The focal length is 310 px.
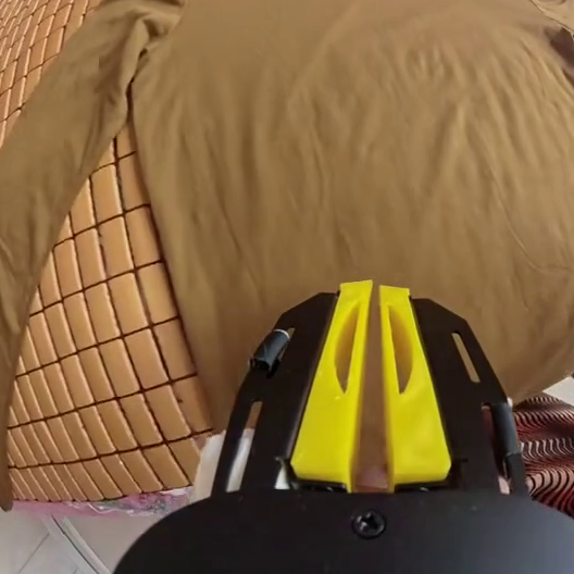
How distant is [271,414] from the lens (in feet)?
0.245

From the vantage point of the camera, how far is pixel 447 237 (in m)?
0.228

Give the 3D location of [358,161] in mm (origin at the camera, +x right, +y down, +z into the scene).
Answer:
(54, -102, 231)

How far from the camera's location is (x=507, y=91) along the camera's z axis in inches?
8.47

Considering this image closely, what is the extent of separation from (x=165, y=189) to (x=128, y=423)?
0.198 metres

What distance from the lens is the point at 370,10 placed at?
0.754 feet

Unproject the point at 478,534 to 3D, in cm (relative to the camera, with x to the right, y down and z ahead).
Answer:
(3.0, 4.5, 3.6)

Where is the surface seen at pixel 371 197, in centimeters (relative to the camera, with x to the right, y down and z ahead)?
(6.5, -7.2, 23.1)

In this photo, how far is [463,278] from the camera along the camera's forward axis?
9.01 inches

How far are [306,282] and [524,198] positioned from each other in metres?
0.223

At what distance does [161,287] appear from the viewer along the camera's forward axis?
0.810ft

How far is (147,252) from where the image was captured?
0.246 meters

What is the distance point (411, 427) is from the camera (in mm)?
64

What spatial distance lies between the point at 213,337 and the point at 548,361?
13.02 inches

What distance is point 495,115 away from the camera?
0.217 m

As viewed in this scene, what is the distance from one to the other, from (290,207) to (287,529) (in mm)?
217

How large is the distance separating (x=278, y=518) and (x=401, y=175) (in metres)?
0.244

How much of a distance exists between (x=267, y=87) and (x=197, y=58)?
78 mm
